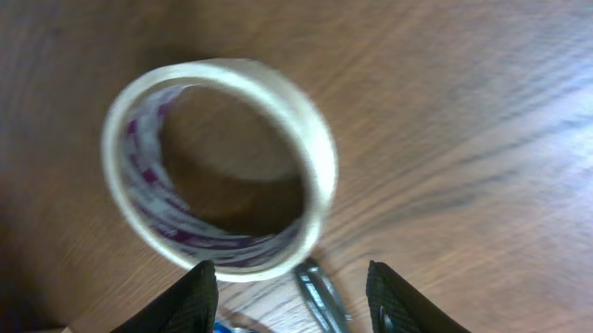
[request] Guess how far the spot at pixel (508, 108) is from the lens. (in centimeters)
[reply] 10.1 centimeters.
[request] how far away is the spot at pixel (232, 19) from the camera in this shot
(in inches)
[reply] 4.4 inches.
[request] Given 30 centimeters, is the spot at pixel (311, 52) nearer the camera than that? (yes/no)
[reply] Yes.
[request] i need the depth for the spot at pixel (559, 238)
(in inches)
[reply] 4.5 inches.
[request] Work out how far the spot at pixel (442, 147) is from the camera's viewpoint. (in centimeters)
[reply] 11.1 centimeters.
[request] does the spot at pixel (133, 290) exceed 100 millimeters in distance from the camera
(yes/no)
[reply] Yes.
